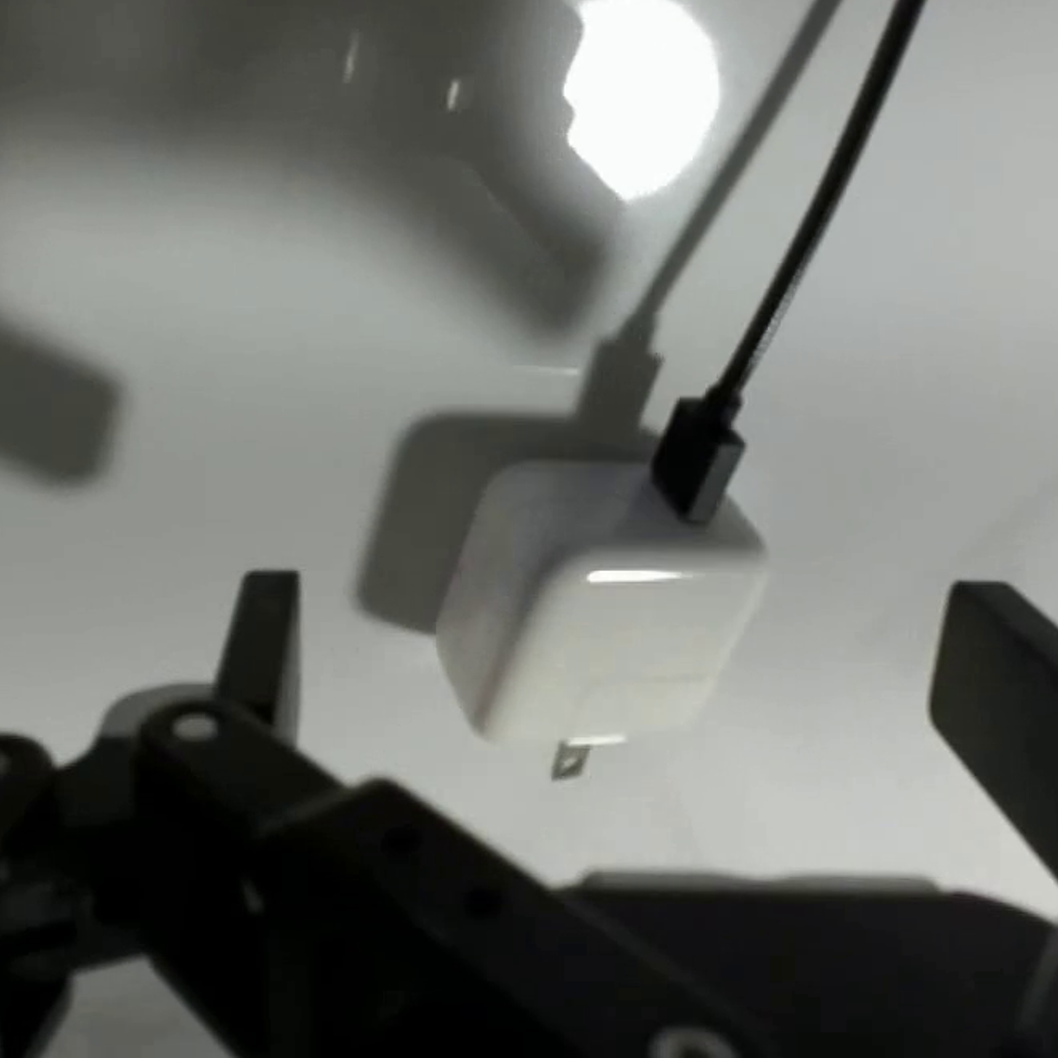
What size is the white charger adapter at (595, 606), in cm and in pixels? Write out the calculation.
Actual size ≈ 5.1 cm
Edges: (537, 744), (650, 477)
Size in the image = sqrt((650 - 537)^2 + (744 - 477)^2) = 290 px
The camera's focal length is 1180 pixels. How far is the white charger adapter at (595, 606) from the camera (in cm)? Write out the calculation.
Distance = focal length * actual size / size in the image = 1180 * 5.1 / 290 = 20.8 cm
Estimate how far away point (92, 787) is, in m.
0.113
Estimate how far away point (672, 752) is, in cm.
27.6
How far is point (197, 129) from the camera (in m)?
0.152
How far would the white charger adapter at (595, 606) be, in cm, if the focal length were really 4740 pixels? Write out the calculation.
Distance = focal length * actual size / size in the image = 4740 * 5.1 / 290 = 83.4 cm
